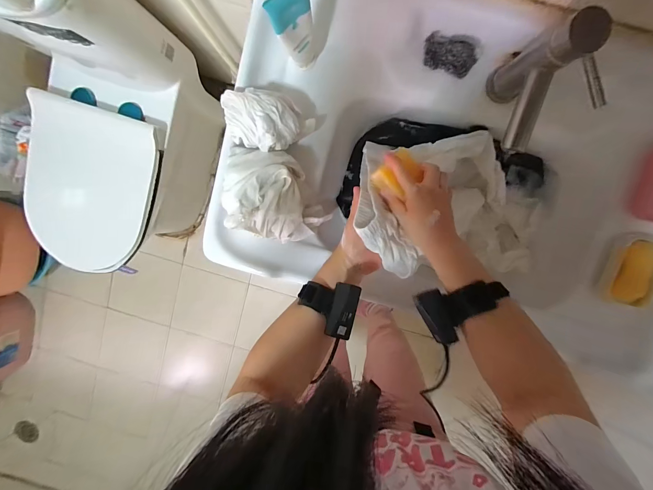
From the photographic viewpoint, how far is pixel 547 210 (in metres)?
0.566

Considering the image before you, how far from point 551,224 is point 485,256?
144 mm

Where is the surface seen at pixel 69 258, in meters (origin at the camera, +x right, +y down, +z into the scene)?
(-0.809, 0.042, 0.952)

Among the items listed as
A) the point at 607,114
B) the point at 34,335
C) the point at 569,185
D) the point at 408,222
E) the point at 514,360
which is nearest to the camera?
the point at 514,360

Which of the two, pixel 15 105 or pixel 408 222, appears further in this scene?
pixel 15 105

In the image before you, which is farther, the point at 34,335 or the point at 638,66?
the point at 34,335

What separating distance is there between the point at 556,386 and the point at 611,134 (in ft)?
1.370

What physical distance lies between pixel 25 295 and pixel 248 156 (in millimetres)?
1356

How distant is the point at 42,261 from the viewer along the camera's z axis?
3.735ft

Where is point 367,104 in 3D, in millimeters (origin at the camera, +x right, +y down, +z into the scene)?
(71, -241, 520)

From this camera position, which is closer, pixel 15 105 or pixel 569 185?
pixel 569 185

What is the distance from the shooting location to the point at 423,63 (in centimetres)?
47.6

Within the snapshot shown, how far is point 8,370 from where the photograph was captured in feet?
4.156

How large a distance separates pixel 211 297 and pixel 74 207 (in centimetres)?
65.2

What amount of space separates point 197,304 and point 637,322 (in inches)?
56.38

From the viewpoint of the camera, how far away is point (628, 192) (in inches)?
19.73

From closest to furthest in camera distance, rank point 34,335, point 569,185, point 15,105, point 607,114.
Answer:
point 607,114
point 569,185
point 15,105
point 34,335

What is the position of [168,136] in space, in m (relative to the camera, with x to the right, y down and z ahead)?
(-0.429, -0.294, 0.819)

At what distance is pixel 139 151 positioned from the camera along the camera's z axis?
1.124 metres

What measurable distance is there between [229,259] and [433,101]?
43.3 centimetres

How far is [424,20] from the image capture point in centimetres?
44.4

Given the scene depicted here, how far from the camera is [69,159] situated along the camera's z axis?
92.1cm

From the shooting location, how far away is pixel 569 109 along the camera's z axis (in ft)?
1.664
